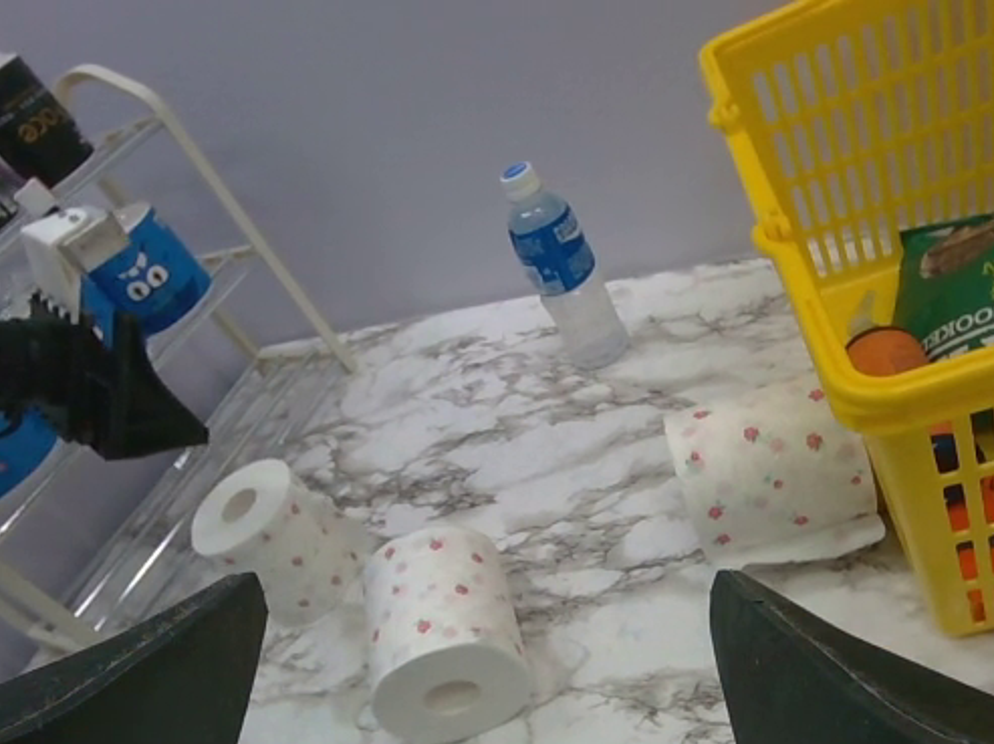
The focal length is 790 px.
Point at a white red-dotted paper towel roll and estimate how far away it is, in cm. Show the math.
Location: (779, 484)
Opposite edges: (751, 394), (799, 559)
Size in pixels = √((799 − 751)² + (559 − 394)²) = 172 px
True size ≈ 11.3 cm
Depth = focal length × true size / size in pixels = 790 × 11.3 / 172 = 51.9 cm
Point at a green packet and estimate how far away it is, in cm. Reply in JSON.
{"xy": [984, 281], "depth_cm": 53.7}
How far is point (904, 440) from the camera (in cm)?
32.5
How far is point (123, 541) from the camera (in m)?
0.982
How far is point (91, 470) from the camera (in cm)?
99.7
